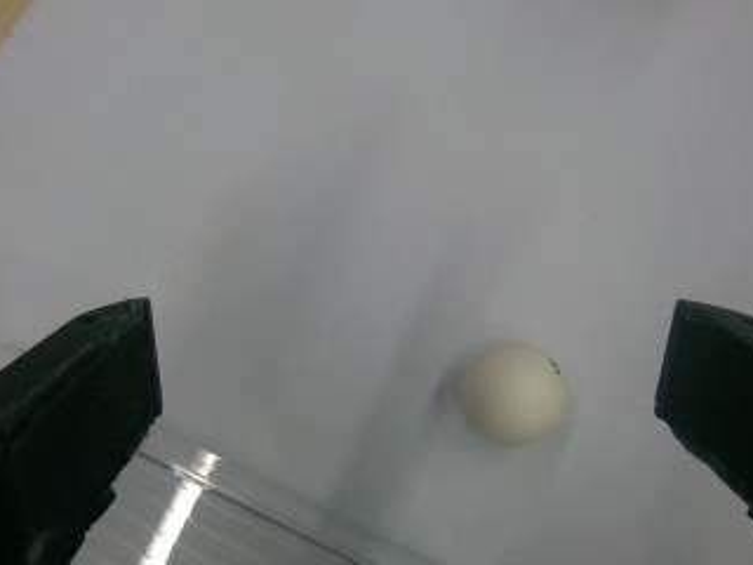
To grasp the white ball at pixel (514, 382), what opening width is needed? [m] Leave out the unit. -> 0.037
